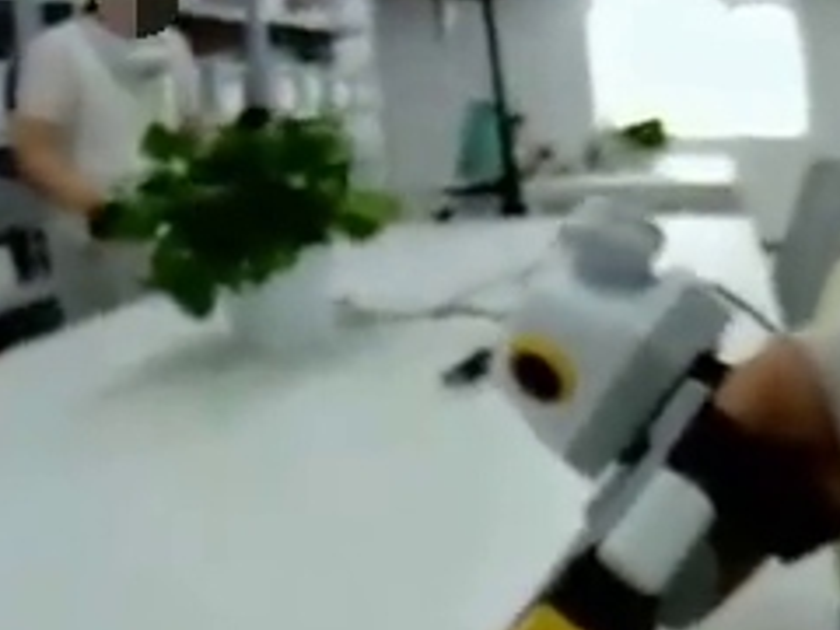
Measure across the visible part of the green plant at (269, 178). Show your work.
Physical size: about 28.1 cm
Edge pixels: (141, 240), (349, 140)
Apparent size = sqrt((349 - 141)^2 + (240 - 140)^2) = 231 px
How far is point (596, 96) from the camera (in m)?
4.912
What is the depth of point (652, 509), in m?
0.192
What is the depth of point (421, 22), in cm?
502.0
